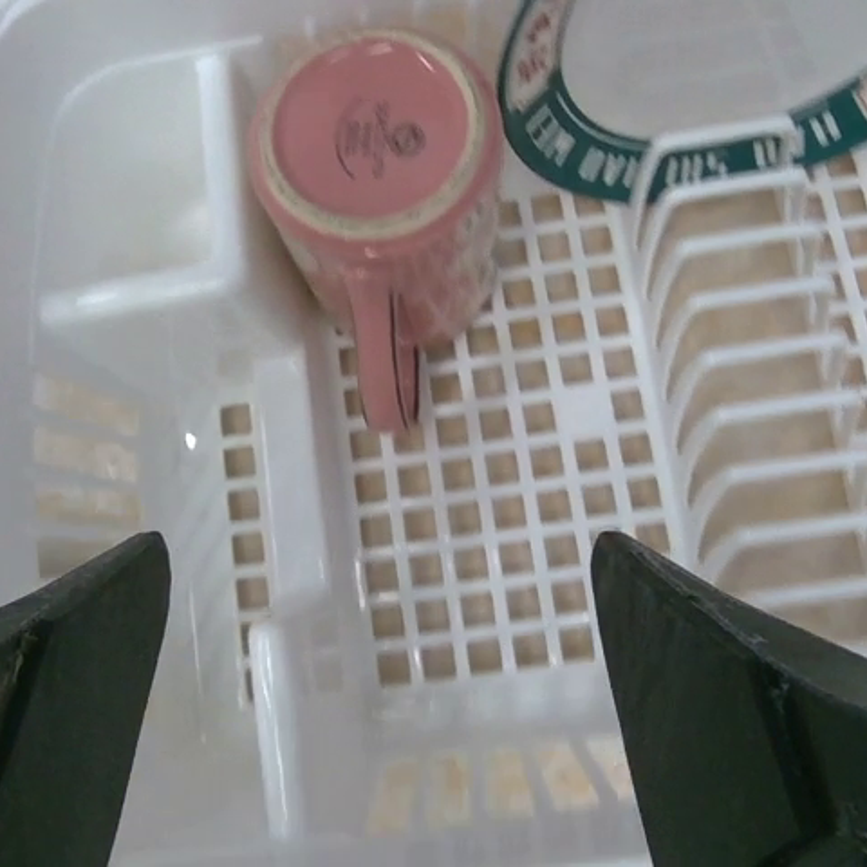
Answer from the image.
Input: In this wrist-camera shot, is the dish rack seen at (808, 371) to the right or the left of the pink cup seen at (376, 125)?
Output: Right
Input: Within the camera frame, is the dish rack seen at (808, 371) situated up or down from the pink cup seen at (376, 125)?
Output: Down
